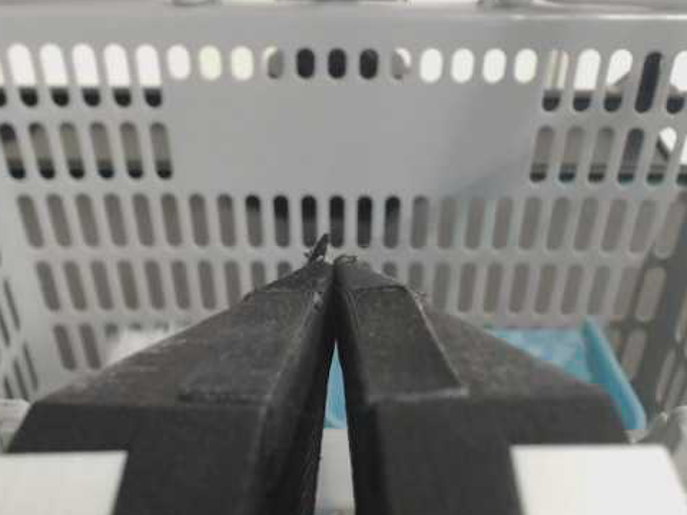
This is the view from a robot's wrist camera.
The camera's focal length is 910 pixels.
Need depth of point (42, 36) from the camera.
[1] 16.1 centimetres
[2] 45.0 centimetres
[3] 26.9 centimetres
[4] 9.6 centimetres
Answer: 2
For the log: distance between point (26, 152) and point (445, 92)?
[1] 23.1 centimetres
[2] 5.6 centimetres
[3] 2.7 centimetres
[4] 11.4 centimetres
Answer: 1
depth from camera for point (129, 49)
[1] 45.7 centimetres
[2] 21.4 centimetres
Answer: 1
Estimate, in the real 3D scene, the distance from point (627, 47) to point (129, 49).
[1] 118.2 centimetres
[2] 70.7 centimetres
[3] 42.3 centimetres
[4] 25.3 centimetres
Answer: 4
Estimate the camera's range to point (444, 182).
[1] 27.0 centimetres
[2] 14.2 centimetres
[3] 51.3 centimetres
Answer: 3
